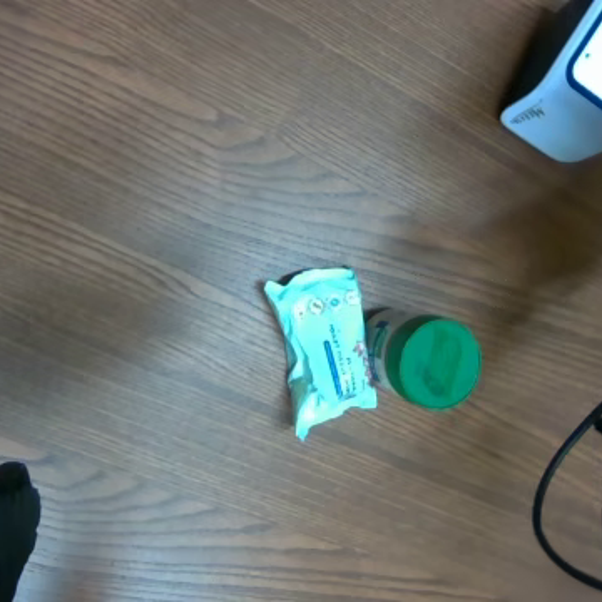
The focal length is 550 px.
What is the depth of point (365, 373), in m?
0.42
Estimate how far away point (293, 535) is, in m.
0.45
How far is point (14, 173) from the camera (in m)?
0.38
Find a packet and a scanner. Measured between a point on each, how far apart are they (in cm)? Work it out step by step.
Packet: pixel (323, 348), depth ≈ 41.7 cm
Scanner: pixel (594, 76), depth ≈ 42.4 cm
Offset across the image ≈ 30.2 cm
Depth offset = 42.4 - 41.7 = 0.7 cm
Total distance = sqrt(offset across the image^2 + depth offset^2) = sqrt(30.2^2 + 0.7^2) = 30.2 cm
